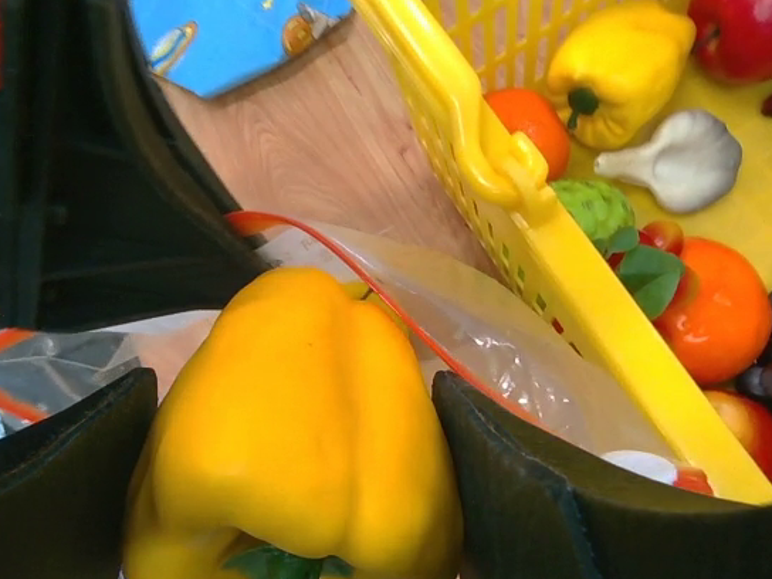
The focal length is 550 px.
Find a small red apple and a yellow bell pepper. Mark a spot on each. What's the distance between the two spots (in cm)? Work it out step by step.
Small red apple: pixel (734, 7), depth ≈ 31.0 cm
Yellow bell pepper: pixel (613, 74), depth ≈ 31.3 cm
Difference across the image ≈ 7.5 cm
Depth difference = 31.3 - 31.0 = 0.3 cm
Total distance = √(difference across the image² + depth difference²) = √(7.5² + 0.3²) = 7.5 cm
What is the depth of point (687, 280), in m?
0.28
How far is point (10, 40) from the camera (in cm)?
8.6
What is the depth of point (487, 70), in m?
0.34
